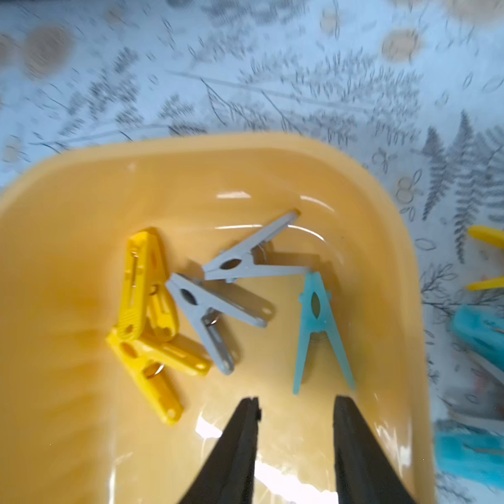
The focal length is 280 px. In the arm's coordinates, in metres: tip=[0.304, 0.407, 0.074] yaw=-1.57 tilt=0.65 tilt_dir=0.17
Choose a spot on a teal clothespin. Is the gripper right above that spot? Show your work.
Teal clothespin: pixel (317, 322)
Spot straight below the gripper: (309, 376)
Gap right in the image ≈ 0.005 m
Gap up in the image ≈ 0.025 m
Image right, in the arm's axes = (cos(yaw), sin(yaw)) = (cos(-1.57), sin(-1.57)) = (0.001, -1.000)
Image up, in the arm's axes = (-sin(yaw), cos(yaw)) = (1.000, 0.001)
Move = gap right × image right + gap up × image up = 0.005 × (0.001, -1.000) + 0.025 × (1.000, 0.001) = (0.025, -0.005) m
New position = tip + move = (0.304, 0.407) + (0.025, -0.005) = (0.329, 0.402) m
Length of the move = √(0.025² + (-0.005)²) = 0.025 m
Lined up (within 0.02 m)? 0.025 ≥ 0.02, so no
